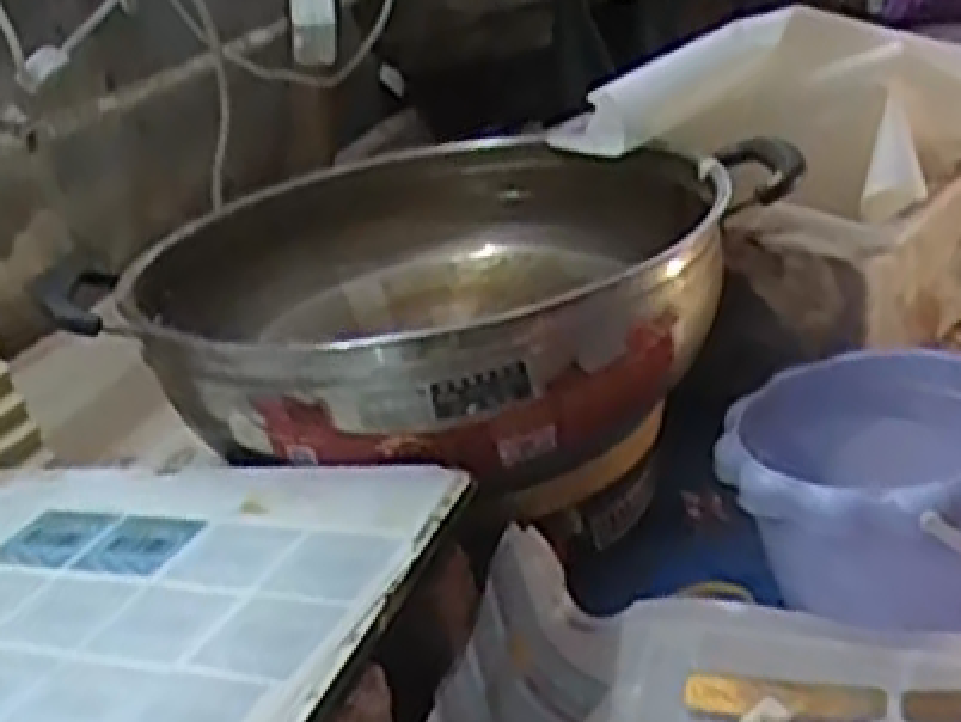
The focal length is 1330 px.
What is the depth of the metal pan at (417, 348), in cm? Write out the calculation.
Edge pixels: (35, 297), (720, 297)
Actual span ~ 38.8 cm
Span in pixels = 720 - 35 = 685 px
Depth = focal length * actual span / span in pixels = 1330 * 38.8 / 685 = 75.3 cm
